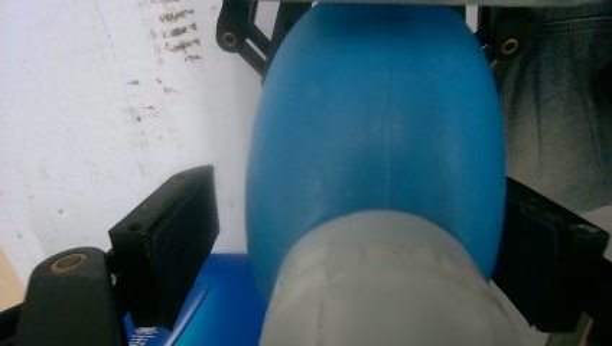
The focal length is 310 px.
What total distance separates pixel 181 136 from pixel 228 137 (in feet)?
0.147

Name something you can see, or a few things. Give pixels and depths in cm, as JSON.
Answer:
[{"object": "bottle", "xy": [376, 136], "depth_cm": 6.4}]

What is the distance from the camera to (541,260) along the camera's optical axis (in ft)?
0.233

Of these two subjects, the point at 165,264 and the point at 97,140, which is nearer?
the point at 165,264

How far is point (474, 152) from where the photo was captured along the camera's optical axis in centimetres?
6.6

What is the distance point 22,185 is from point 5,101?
8.7cm

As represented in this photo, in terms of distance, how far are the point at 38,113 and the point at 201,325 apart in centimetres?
24.6

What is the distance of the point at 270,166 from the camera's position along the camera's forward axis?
0.229ft

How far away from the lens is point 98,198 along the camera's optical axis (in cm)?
31.8

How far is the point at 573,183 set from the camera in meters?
0.377

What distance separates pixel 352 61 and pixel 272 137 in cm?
2.4

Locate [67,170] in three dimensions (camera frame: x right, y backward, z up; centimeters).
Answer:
(-23.8, -30.9, 0.2)

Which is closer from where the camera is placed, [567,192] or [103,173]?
[103,173]

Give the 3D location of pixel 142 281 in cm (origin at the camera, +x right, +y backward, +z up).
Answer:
(-3.7, -7.0, -2.4)

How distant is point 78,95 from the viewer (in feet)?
0.915

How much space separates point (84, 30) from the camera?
0.844 feet

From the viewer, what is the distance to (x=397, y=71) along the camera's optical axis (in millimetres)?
65

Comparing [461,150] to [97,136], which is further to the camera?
[97,136]
